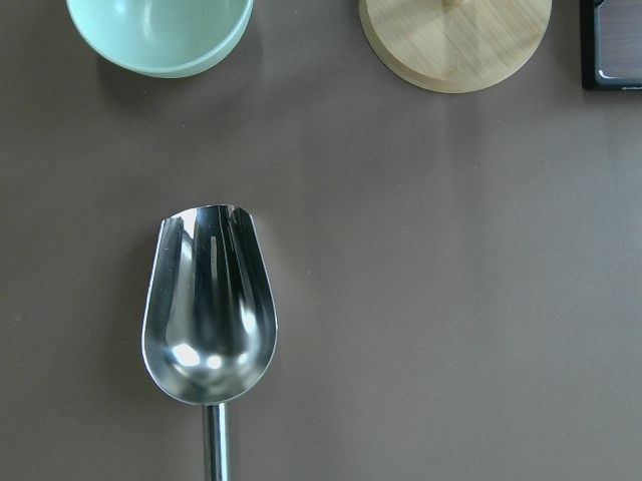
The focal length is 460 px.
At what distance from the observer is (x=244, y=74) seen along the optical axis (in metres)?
0.371

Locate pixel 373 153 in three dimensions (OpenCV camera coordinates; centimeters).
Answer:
(4.1, -6.7, 36.6)

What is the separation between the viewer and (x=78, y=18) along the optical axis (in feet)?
1.047

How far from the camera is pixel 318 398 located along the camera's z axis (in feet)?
1.191

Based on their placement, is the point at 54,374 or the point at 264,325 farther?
the point at 54,374

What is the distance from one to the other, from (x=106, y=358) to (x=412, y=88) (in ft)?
1.064

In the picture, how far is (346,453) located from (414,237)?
176 millimetres

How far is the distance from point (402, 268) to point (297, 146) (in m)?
0.127

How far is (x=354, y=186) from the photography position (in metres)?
0.366

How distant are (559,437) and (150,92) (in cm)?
42.0

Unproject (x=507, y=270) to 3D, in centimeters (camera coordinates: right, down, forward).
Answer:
(14.4, 2.4, 36.0)

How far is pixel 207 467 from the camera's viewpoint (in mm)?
361

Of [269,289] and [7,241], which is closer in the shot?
[269,289]

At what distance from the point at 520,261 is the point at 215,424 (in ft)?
0.881

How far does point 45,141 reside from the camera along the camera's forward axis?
37.6cm

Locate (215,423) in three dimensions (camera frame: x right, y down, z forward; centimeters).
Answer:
(-8.3, 14.3, 36.0)

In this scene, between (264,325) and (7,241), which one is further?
(7,241)

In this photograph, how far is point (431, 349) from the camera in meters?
0.361

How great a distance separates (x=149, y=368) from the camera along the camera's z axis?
12.99 inches

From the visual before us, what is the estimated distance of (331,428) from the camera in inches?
14.25

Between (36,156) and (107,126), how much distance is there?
0.064m
